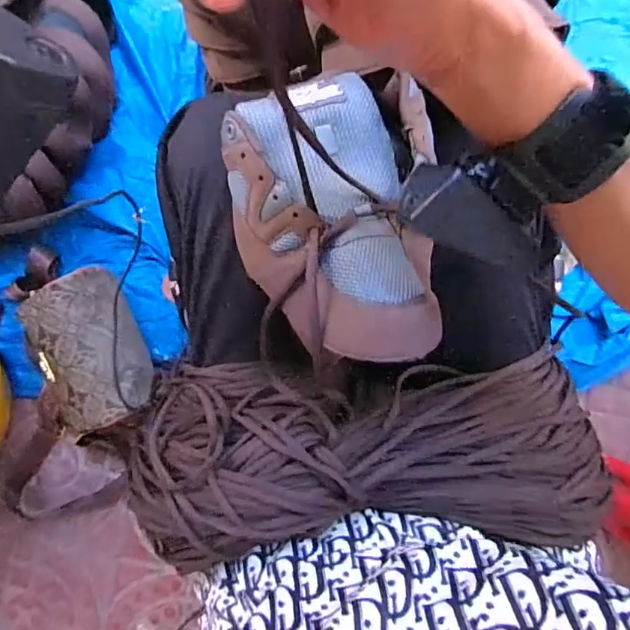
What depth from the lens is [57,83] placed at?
68.9 cm

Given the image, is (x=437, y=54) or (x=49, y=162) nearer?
(x=437, y=54)

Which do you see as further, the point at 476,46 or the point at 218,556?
the point at 218,556

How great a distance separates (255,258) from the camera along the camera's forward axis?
13.16 inches

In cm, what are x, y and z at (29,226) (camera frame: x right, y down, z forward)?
(-40.9, -12.7, 75.4)

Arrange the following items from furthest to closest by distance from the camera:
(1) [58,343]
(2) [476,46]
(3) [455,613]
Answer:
(1) [58,343] → (3) [455,613] → (2) [476,46]

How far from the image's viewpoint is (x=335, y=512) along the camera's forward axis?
0.361 m

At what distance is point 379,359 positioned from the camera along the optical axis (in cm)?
28.9

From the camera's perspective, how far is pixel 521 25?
18.6cm

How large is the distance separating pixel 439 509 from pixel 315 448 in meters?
0.099

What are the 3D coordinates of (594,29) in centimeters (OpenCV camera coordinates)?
(42.8, -43.8, 80.8)

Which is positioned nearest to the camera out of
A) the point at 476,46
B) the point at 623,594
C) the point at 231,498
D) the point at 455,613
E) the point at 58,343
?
the point at 476,46

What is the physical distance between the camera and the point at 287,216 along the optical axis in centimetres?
30.8

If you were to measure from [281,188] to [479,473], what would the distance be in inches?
9.88

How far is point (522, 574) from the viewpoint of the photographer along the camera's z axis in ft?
0.887

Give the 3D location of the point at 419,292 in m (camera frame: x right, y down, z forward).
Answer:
(0.057, -0.012, 0.286)

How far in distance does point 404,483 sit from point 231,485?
4.77 inches

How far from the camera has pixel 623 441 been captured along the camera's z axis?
76.1 cm

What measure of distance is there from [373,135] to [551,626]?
0.285m

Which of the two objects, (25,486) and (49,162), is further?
(25,486)

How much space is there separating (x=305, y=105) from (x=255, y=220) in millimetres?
77

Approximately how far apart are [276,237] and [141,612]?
2.398 ft

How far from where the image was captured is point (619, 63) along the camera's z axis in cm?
78.9
